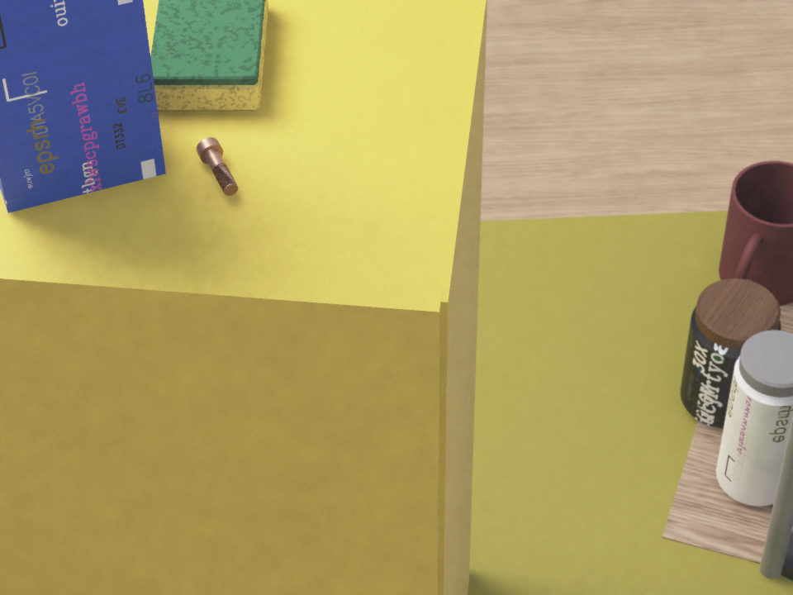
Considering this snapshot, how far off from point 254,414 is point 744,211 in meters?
0.745

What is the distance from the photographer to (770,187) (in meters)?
1.719

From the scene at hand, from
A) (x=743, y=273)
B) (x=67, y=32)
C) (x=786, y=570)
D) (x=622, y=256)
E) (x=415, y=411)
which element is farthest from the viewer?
(x=622, y=256)

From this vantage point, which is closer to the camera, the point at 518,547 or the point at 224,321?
the point at 224,321

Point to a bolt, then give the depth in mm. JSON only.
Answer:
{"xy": [216, 164], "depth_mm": 1004}

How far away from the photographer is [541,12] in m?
3.073

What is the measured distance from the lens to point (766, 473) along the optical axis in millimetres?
1538

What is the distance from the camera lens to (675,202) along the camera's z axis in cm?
279.2

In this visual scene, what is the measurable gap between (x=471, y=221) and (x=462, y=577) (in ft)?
1.212

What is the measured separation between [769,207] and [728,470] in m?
0.285

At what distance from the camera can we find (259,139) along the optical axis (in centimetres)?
103.1

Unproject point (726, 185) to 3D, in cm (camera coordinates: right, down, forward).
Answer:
(46.6, -15.8, 281.3)

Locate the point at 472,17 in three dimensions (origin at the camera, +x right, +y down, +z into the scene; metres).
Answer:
(0.041, -0.154, 1.095)

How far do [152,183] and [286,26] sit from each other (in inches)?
5.39

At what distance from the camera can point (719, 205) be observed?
9.143ft

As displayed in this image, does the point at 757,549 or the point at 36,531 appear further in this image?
the point at 757,549

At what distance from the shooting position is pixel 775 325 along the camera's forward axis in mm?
1555

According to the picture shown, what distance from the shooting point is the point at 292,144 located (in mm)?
1028

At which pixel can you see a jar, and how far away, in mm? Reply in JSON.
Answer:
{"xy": [722, 343], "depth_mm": 1554}
